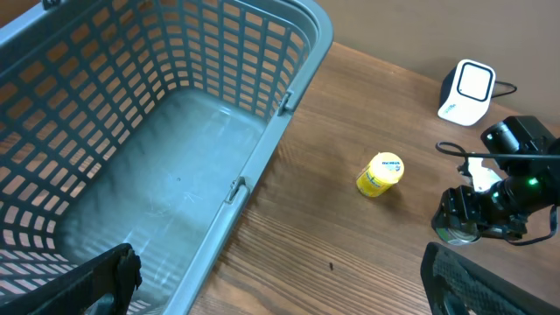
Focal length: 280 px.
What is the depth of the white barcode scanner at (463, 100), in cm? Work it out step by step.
Physical size ≈ 14.1 cm
Opposite edges: (457, 122), (475, 61)
Apparent size = sqrt((475 - 457)^2 + (122 - 61)^2) = 64 px
Distance = focal length * physical size / apparent size = 280 * 14.1 / 64 = 61.7 cm
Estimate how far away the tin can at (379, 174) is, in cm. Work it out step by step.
Physical size ≈ 5.2 cm
Opposite edges: (368, 163), (390, 185)
Apparent size = sqrt((390 - 368)^2 + (185 - 163)^2) = 31 px
Distance = focal length * physical size / apparent size = 280 * 5.2 / 31 = 47.0 cm
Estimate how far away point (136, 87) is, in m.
0.47
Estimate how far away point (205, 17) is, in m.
0.42
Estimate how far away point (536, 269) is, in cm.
52.8
